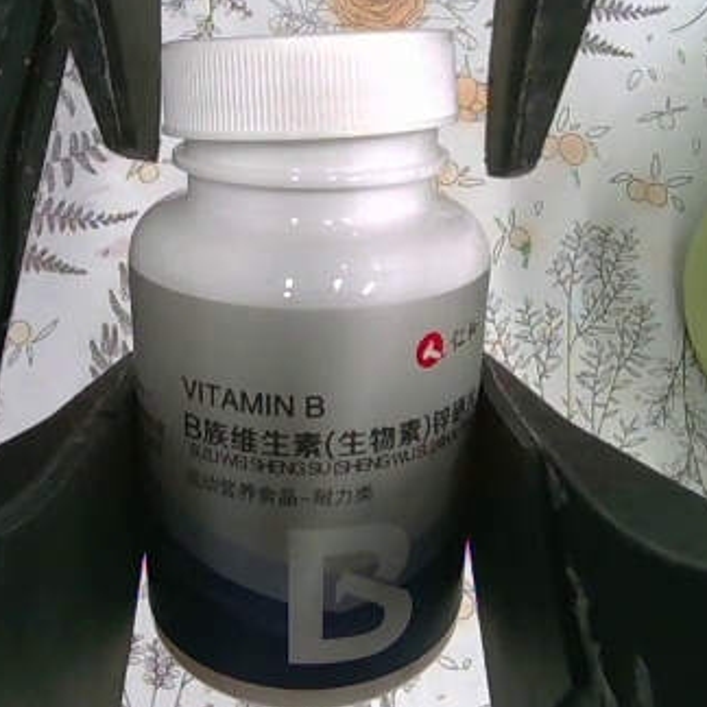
Query: Can I get the width of the bottle (cm)?
Result: 4.7 cm.
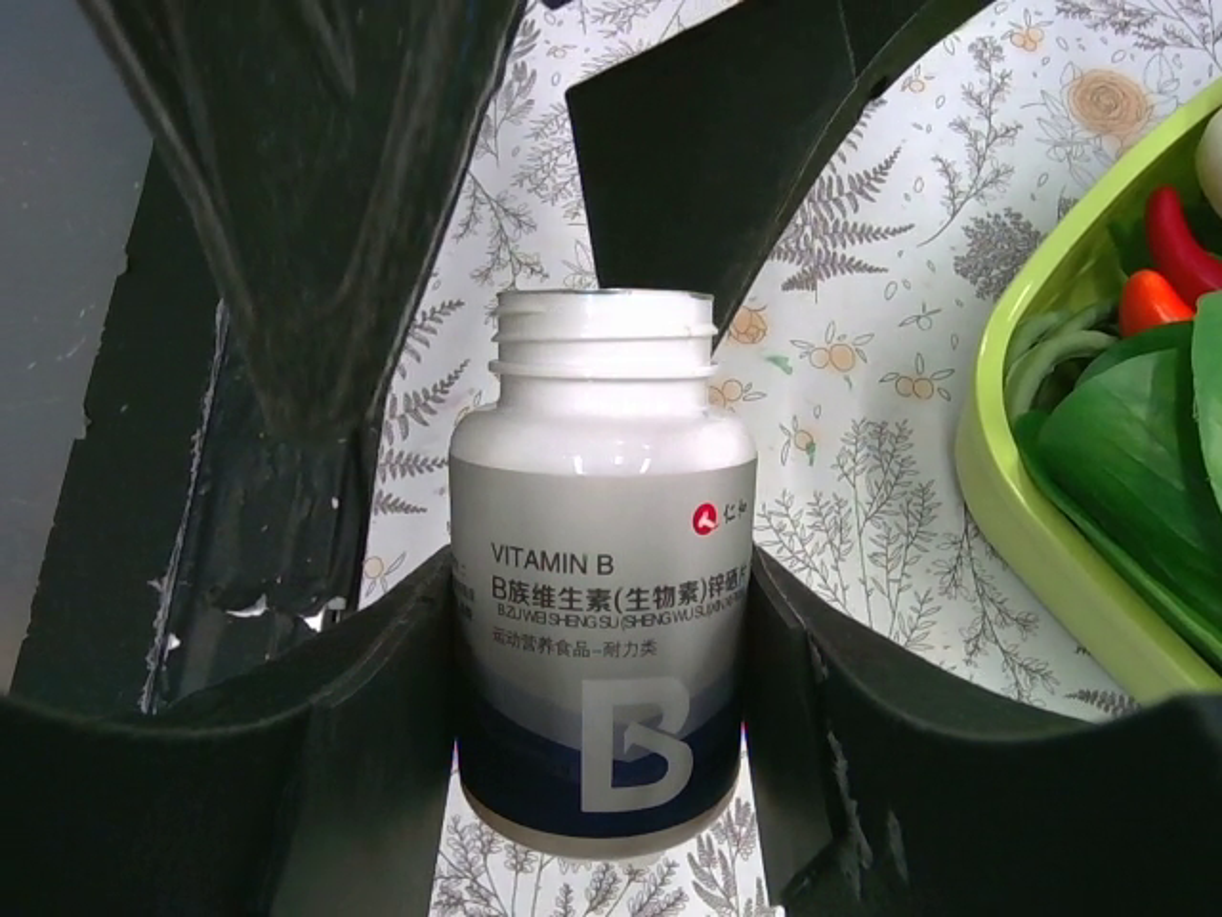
Query: Can I get the width of the uncapped vitamin bottle (cm)?
Result: 4.6 cm.
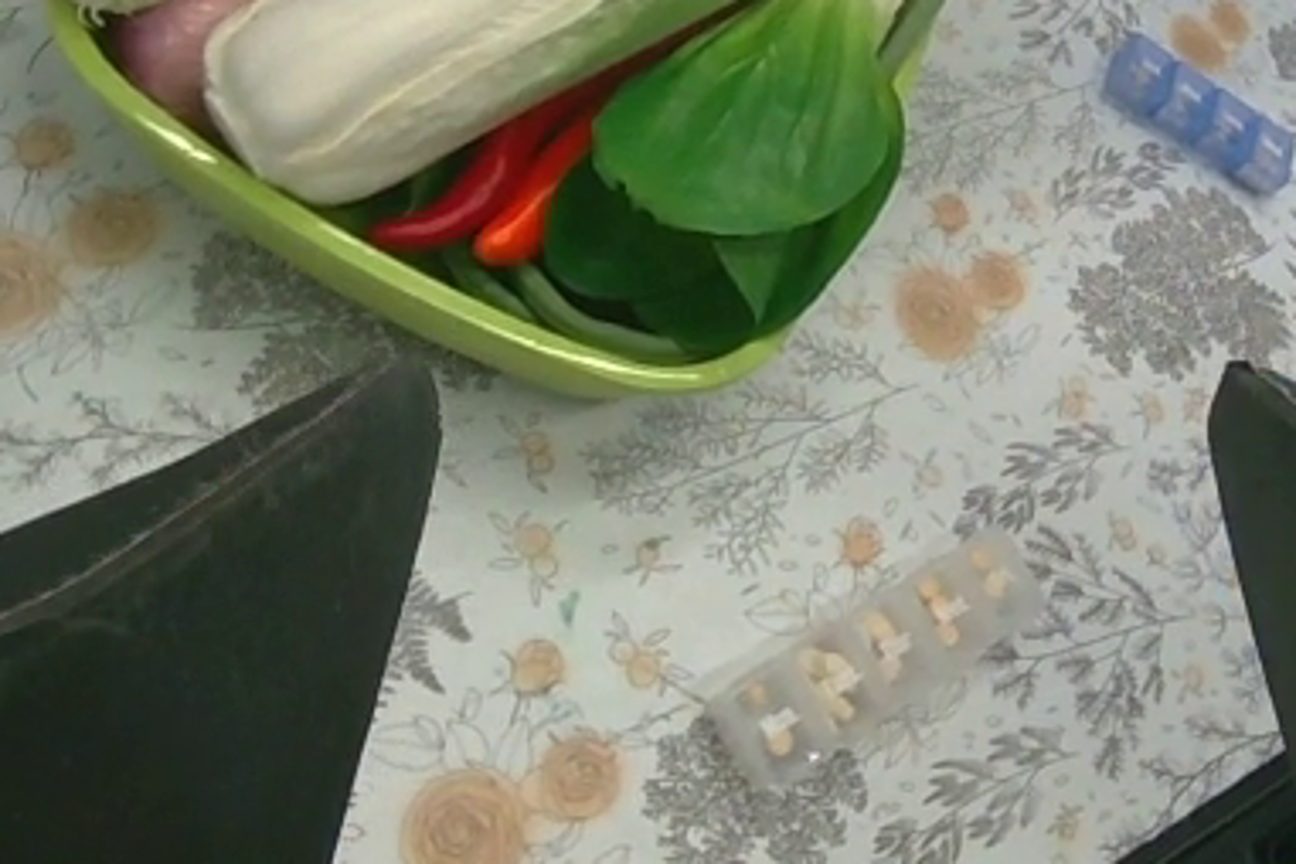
Query: Can I get the width of the whitish translucent strip at column 865, row 661 (cm)?
Result: 4.4 cm.
